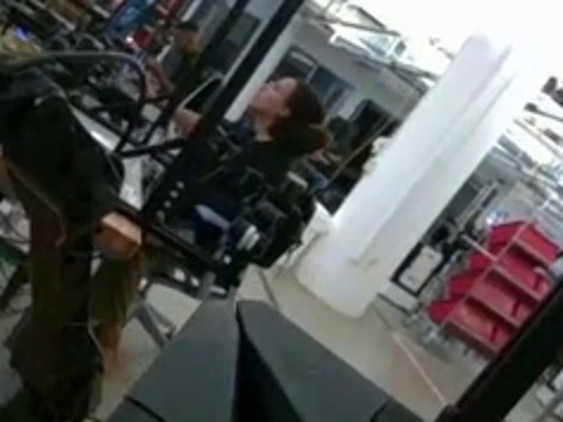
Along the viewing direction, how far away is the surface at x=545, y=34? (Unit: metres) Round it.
5.23 metres

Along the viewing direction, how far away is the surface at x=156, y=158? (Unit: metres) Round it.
1.90 metres

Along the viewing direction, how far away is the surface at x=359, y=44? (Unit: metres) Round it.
5.49 metres

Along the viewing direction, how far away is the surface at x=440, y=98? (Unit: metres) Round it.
5.33 metres

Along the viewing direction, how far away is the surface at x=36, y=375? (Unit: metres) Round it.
0.69 metres

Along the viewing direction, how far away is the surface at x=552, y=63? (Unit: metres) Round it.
5.25 metres

